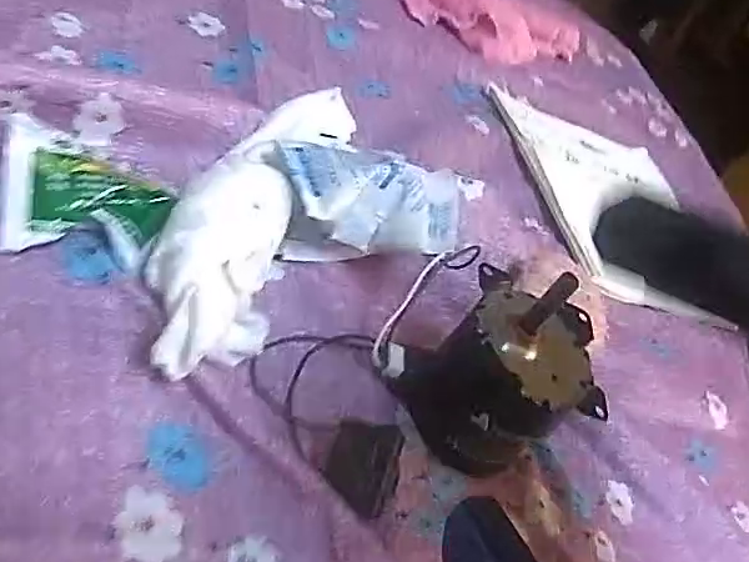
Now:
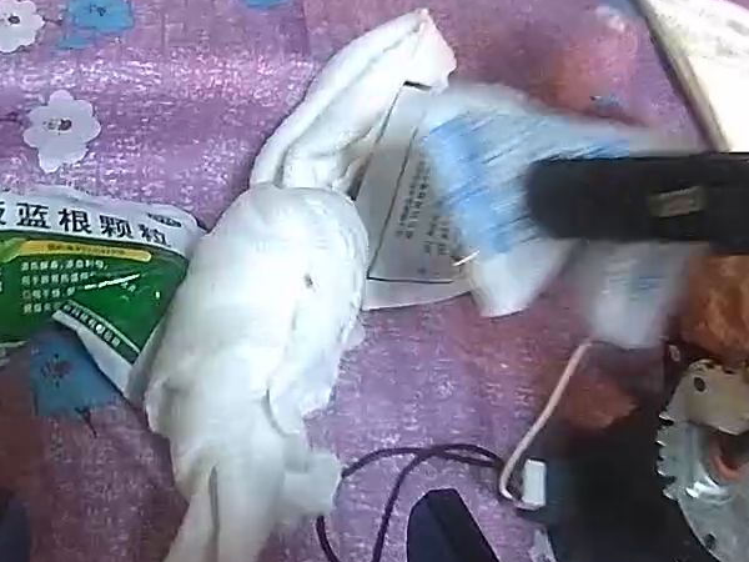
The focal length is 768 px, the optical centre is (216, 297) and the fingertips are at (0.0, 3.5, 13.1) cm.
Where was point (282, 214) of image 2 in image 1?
[244, 168]
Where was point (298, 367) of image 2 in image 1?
[248, 251]
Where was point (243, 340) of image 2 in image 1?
[216, 225]
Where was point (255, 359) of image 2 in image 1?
[222, 238]
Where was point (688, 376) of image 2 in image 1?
[496, 288]
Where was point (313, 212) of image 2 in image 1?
[263, 171]
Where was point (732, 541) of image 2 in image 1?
[534, 384]
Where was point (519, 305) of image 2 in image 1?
[389, 259]
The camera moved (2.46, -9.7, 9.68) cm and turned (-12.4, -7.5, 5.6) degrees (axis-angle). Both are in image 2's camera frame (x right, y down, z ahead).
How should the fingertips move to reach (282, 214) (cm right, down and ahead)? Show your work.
In image 1: (244, 168)
Lens distortion: small
Without the rotation = (244, 168) rotated by (12.4, 7.5, -5.6) degrees = (329, -23)
Disparity in y = -23 - 214 = -237 px
Pixels from centre = -23 - 297 = -320 px
Depth = (focal length × move down - pixels from centre × move ahead) / disparity = (768 × (-9.7) - (-320) × 9.68) / (-237) = (-7449.6 - (-3097.6)) / (-237) = -4352 / (-237) = 18.4 cm
Right of the camera = (x - centre x) × depth / focal length = (282 - 216) × 18.4 / 768 = 1.6 cm
Down from the camera = (y - centre y) × depth / focal length = (214 - 297) × 18.4 / 768 = -2.0 cm
From the fingertips = (right, down, depth) - fingertips = (1.6, -2.0, 18.4) - (0.0, 3.5, 13.1) = (1.6, -5.5, 5.3) cm
Is that point where the fingertips would close? no
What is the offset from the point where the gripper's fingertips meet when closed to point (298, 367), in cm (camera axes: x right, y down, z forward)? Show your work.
In image 1: (248, 251)
Lens distortion: small
Without the rotation = (248, 251) rotated by (12.4, 7.5, -5.6) degrees = (340, 69)
Disparity in y = 69 - 367 = -298 px
Pixels from centre = 69 - 297 = -228 px
Depth = (focal length × move down - pixels from centre × move ahead) / disparity = (768 × (-9.7) - (-228) × 9.68) / (-298) = (-7449.6 - (-2207.04)) / (-298) = -5242.56 / (-298) = 17.6 cm
Right of the camera = (x - centre x) × depth / focal length = (298 - 216) × 17.6 / 768 = 1.9 cm
Down from the camera = (y - centre y) × depth / focal length = (367 - 297) × 17.6 / 768 = 1.6 cm
From the fingertips = (right, down, depth) - fingertips = (1.9, 1.6, 17.6) - (0.0, 3.5, 13.1) = (1.9, -1.9, 4.5) cm
Is that point where the fingertips would close? no
